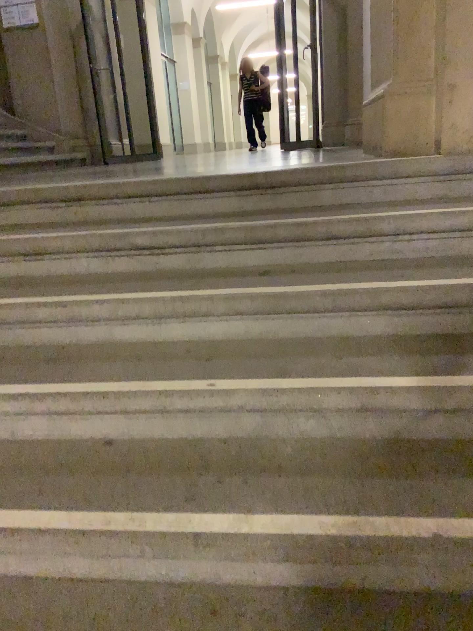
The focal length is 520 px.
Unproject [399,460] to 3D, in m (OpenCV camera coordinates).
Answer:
(0.38, 0.35, 1.22)

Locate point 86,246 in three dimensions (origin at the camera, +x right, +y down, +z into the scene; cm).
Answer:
(-55, -23, 192)

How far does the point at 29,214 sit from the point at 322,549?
1.71m

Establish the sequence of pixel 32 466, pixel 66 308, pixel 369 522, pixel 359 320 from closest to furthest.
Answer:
pixel 369 522 → pixel 32 466 → pixel 359 320 → pixel 66 308

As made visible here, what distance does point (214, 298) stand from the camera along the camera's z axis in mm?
1591

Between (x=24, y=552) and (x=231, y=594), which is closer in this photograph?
(x=231, y=594)

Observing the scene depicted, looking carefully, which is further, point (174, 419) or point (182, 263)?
point (182, 263)

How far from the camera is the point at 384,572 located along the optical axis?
1082 millimetres

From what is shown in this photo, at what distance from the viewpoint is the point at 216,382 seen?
134 cm

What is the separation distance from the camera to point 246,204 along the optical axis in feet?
6.72

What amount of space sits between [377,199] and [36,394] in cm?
130

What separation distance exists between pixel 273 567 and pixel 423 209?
1.25m

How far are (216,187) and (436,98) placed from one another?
2.94 ft

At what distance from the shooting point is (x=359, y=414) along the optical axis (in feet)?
4.34

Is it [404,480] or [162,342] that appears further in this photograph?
[162,342]

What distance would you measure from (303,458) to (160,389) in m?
0.39

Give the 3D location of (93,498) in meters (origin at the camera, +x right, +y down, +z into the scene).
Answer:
(-0.32, 0.43, 1.18)

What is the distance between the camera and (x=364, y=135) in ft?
8.91

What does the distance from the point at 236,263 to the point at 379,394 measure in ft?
2.47

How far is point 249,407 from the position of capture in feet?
4.33

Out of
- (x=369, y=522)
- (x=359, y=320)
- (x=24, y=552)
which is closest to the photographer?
(x=369, y=522)

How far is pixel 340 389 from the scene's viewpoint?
128cm

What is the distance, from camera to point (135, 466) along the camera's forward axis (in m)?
1.29
